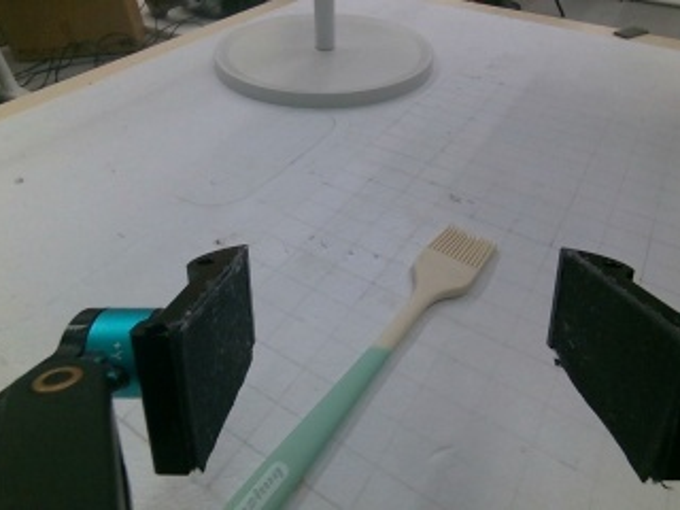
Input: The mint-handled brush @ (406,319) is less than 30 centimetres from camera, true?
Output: Yes
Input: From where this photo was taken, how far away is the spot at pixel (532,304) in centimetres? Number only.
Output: 23
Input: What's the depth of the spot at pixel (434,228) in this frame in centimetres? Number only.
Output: 27
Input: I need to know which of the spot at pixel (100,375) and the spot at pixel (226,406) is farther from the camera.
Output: spot at pixel (226,406)
